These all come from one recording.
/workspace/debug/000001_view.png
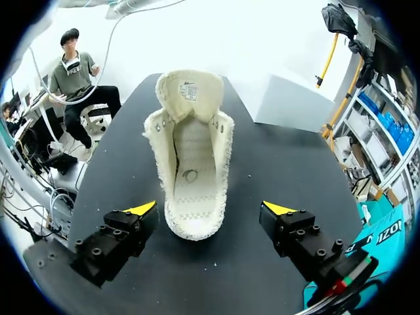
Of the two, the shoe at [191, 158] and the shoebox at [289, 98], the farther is the shoebox.
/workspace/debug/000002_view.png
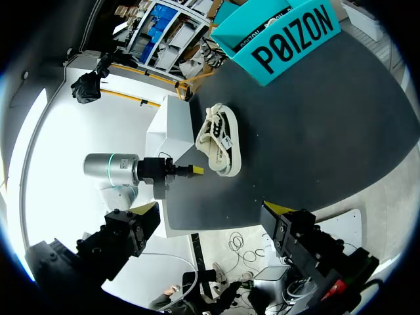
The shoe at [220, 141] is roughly 0.14 m across.
